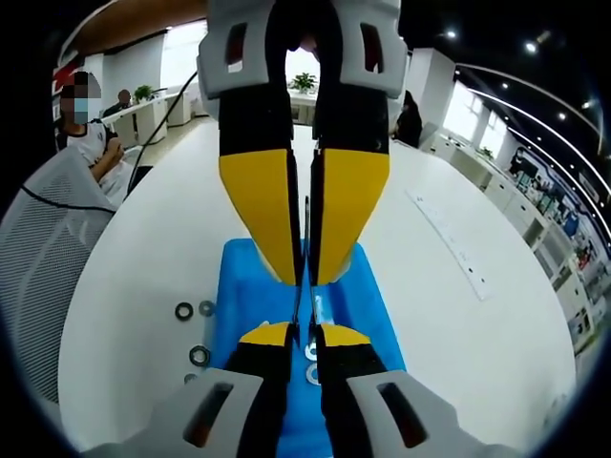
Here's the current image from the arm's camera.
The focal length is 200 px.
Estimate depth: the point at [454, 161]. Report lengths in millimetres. It's about 2221 mm away.
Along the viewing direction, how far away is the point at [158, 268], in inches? Around 7.1 in.
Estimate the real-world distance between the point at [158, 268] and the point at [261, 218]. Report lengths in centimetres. Close to 19.9 cm.
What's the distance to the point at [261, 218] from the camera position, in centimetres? The camera is 6.0 cm from the point at [261, 218].
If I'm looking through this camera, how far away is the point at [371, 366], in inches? The camera is 2.5 in from the point at [371, 366].
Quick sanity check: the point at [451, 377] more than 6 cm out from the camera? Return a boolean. true
